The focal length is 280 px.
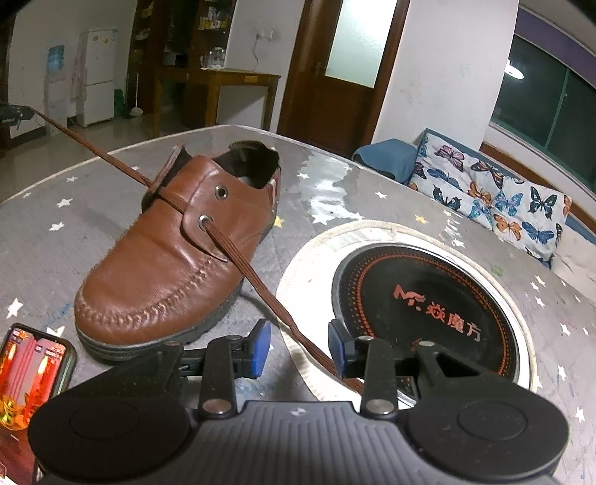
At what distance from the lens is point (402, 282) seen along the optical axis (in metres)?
0.290

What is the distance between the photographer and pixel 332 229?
13.36 inches

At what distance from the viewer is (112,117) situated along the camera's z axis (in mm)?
3004

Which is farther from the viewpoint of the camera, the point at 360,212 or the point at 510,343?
the point at 360,212

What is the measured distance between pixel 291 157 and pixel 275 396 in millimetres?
457

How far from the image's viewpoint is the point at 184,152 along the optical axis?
0.646 ft

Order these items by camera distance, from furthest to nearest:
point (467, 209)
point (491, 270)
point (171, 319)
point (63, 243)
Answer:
point (467, 209)
point (491, 270)
point (63, 243)
point (171, 319)

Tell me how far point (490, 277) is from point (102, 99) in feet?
14.565

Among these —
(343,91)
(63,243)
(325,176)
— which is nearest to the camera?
(63,243)

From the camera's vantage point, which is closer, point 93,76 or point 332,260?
point 332,260

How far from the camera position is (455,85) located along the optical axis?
4.647 feet

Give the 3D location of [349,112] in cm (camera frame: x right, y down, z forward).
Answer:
(44.5, -126.3, 213.8)

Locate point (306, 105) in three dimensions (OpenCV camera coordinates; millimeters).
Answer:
(72, -1414, 2290)

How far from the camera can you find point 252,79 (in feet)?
5.992

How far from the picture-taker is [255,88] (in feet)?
7.300

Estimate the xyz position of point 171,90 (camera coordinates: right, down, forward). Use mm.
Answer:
(-1881, -2486, 3240)

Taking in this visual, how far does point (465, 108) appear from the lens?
4.804 ft

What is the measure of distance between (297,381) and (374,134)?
6.953 ft

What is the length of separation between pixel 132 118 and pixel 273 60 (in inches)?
99.45

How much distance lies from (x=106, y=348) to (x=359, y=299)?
21.4 cm

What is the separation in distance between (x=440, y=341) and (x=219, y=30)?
3.385 meters

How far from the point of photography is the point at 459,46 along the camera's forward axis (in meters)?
1.240

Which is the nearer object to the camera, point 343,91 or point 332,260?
point 332,260
